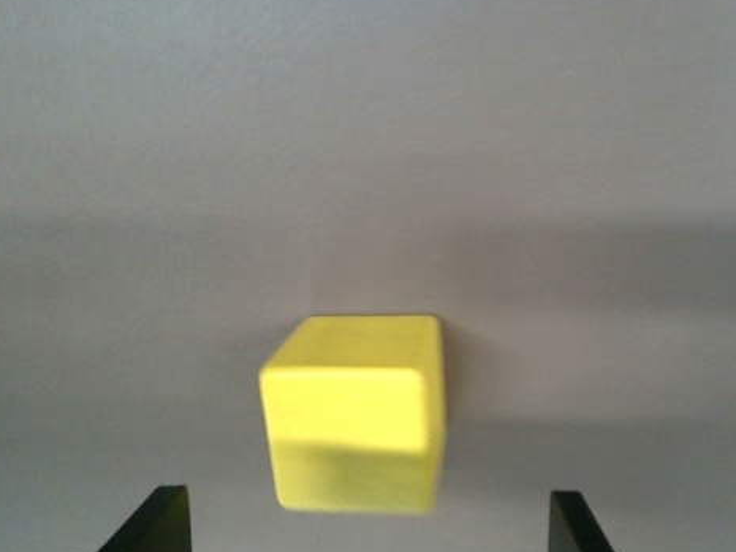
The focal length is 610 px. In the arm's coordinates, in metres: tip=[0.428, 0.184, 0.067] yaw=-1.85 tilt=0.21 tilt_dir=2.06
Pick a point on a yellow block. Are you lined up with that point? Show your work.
Yellow block: pixel (358, 415)
Spot straight below the gripper: (383, 481)
Error right in the image ≈ -0.007 m
Error up in the image ≈ 0.020 m
Image right, in the arm's axes = (cos(yaw), sin(yaw)) = (cos(-1.85), sin(-1.85)) = (-0.276, -0.961)
Image up, in the arm's axes = (-sin(yaw), cos(yaw)) = (0.961, -0.276)
Move = error right * image right + error up * image up = -0.007 * (-0.276, -0.961) + 0.020 * (0.961, -0.276) = (0.021, 0.001) m
Goal = tip + move = (0.428, 0.184) + (0.021, 0.001) = (0.449, 0.185) m
Length of the move = sqrt(0.021^2 + 0.001^2) = 0.021 m
Lined up (within 0.02 m)? 0.021 >= 0.02, so no
